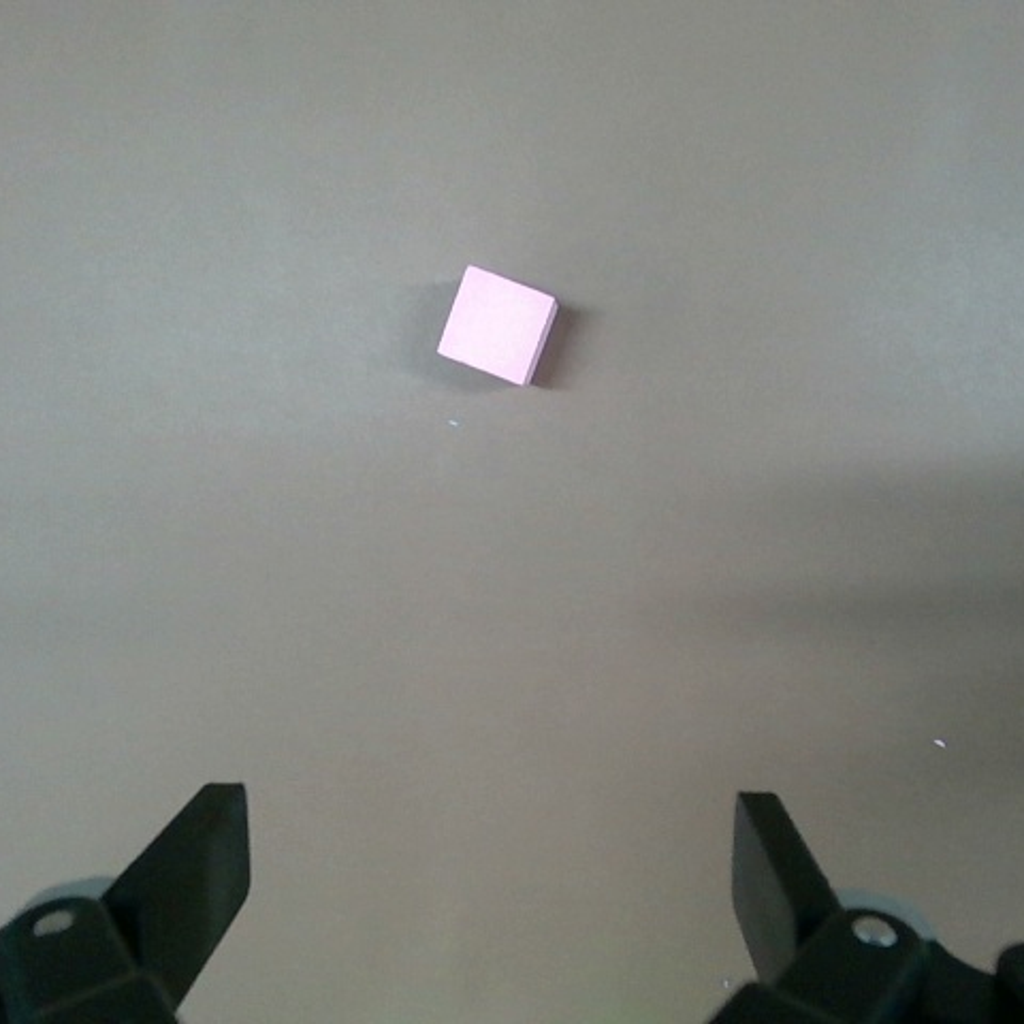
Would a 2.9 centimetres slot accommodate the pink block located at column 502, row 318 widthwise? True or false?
False
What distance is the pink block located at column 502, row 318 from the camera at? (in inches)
20.8
